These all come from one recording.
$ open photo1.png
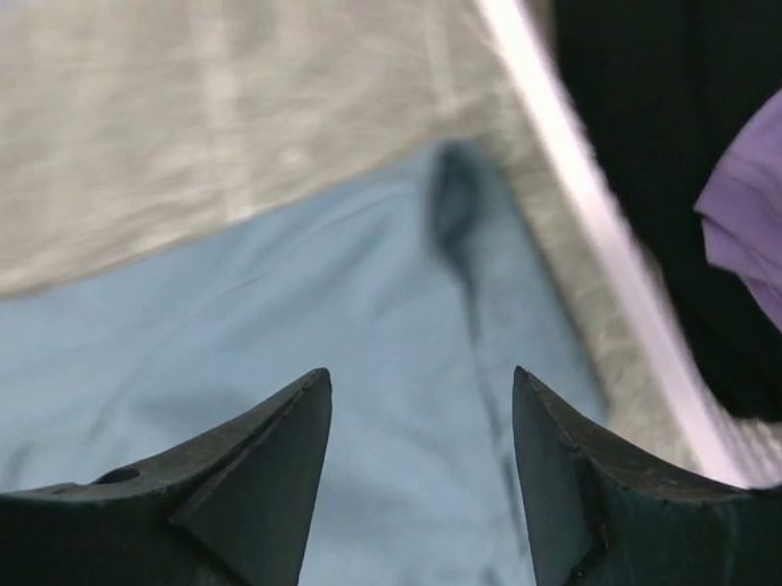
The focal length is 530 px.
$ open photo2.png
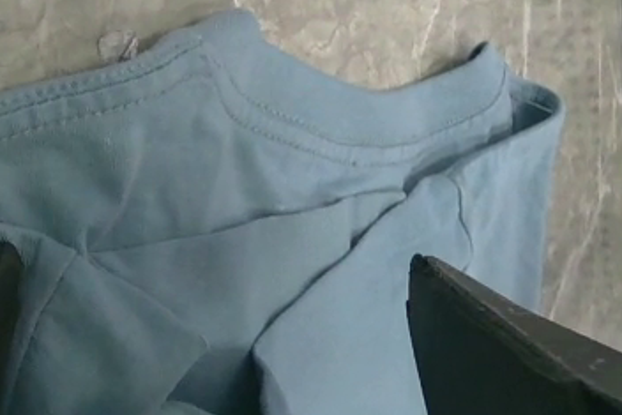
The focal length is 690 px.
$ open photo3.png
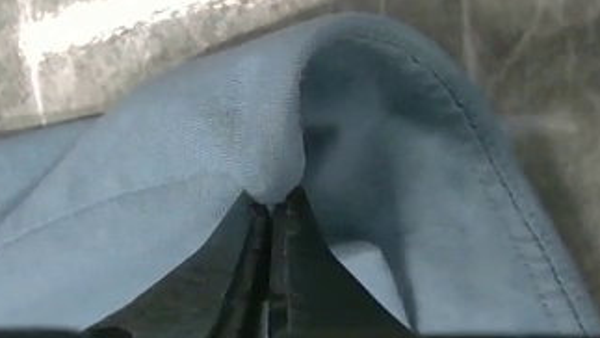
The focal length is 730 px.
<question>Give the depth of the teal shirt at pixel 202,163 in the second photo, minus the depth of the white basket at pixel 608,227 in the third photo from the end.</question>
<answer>3.8 centimetres.</answer>
